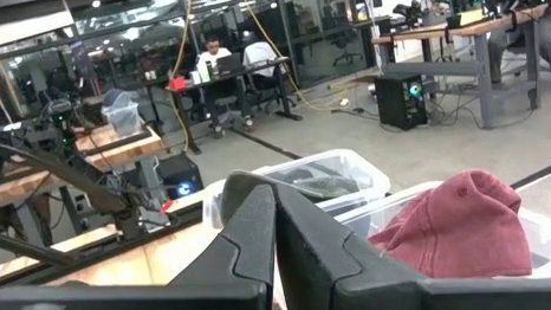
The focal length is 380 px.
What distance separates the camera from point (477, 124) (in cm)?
329.2

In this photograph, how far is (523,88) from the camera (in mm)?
3359

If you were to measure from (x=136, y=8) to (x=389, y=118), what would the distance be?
120.87 inches

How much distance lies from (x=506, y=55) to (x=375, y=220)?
3733 millimetres

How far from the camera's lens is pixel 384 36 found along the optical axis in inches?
146.34

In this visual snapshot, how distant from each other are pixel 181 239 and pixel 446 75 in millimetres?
3228

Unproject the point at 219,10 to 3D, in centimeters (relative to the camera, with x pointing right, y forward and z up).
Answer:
(-69.0, 460.1, 176.7)

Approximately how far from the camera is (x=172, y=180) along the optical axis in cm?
229.9

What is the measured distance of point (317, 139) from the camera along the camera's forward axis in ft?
12.143

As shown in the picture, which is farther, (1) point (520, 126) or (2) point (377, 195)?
(1) point (520, 126)

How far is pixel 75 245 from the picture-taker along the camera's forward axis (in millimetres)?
821

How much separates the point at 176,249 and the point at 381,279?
0.751 m

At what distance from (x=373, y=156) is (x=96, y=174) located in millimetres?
2624

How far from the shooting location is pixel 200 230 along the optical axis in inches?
31.80

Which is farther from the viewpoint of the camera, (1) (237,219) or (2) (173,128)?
(2) (173,128)

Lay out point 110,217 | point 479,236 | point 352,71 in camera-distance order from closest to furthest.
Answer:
point 479,236 < point 110,217 < point 352,71

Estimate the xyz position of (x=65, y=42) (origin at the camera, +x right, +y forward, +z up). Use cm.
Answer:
(-237.6, 412.5, 127.7)

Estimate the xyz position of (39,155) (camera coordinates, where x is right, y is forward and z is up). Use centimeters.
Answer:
(-36.9, 57.3, -0.1)

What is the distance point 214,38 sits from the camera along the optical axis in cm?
466.7

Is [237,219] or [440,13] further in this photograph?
[440,13]

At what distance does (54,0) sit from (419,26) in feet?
12.646

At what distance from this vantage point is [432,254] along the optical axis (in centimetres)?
34.0

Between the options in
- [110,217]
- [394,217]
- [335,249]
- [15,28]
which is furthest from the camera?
[15,28]
